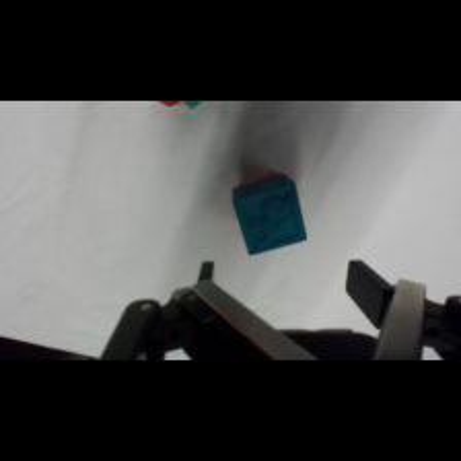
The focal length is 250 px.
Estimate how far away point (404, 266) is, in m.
0.36
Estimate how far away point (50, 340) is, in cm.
37.3
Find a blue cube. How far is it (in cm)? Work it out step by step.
Location: (270, 215)
Edges: (239, 223), (298, 205)
Span in the image = √((298 − 239)² + (223 − 205)²) = 62 px
Physical span ≈ 5.5 cm
Distance from the camera = focal length × physical span / span in the image = 250 × 5.5 / 62 = 22.2 cm
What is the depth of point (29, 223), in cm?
30.7
